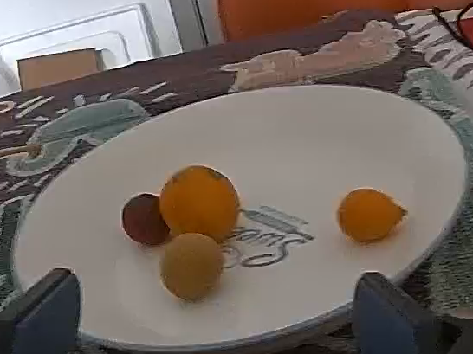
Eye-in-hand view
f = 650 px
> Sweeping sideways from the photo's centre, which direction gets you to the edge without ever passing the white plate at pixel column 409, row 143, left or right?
left
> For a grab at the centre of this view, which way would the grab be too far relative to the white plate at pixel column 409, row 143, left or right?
left
